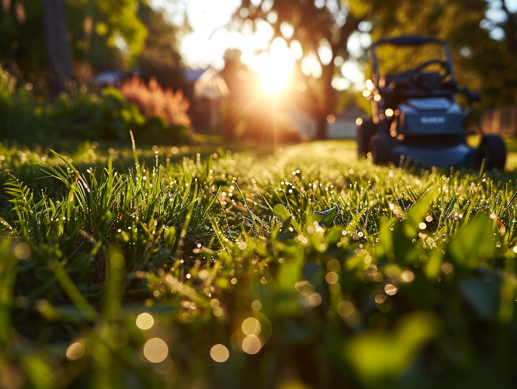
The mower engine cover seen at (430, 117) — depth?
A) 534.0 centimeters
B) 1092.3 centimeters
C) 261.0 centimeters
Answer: C)
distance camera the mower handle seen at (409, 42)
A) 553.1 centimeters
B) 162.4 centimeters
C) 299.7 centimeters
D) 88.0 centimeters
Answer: C)
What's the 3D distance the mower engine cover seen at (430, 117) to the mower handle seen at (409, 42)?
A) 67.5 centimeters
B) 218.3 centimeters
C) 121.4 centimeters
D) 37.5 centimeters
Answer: A)
